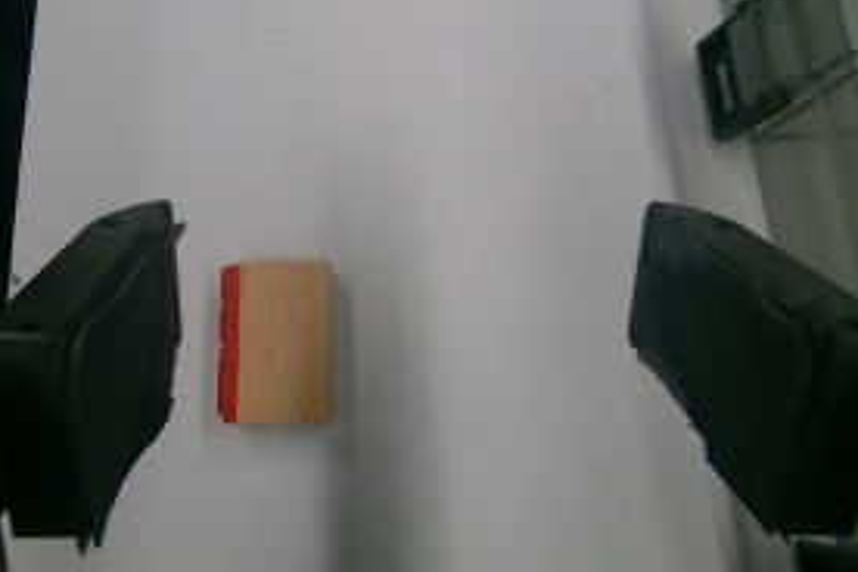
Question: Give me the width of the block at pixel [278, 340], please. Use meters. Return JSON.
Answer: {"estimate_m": 0.024}

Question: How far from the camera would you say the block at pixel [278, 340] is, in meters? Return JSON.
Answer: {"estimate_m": 0.148}

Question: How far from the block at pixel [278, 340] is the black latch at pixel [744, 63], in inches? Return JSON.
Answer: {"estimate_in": 4.8}

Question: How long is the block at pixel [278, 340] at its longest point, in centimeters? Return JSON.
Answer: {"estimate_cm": 3.5}

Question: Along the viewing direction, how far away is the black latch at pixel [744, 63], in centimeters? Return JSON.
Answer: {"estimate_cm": 15.3}

